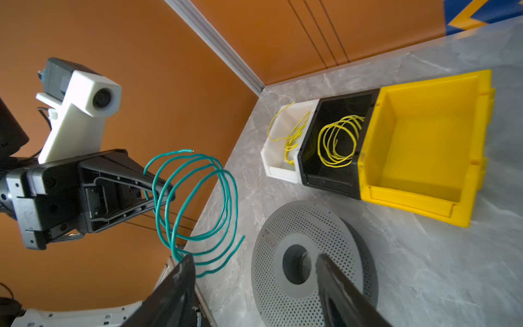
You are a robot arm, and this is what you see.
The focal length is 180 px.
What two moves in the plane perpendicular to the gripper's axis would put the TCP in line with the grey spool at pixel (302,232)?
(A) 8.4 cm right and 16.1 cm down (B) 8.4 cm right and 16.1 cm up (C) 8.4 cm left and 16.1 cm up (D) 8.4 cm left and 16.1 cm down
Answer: A
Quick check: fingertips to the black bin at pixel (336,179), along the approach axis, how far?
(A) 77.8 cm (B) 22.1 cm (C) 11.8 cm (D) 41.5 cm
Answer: B
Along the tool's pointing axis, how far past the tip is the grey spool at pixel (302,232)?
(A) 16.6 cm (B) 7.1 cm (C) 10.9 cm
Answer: A
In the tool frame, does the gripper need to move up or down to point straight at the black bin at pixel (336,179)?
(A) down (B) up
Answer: A
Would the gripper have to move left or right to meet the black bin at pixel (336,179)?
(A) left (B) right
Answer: B
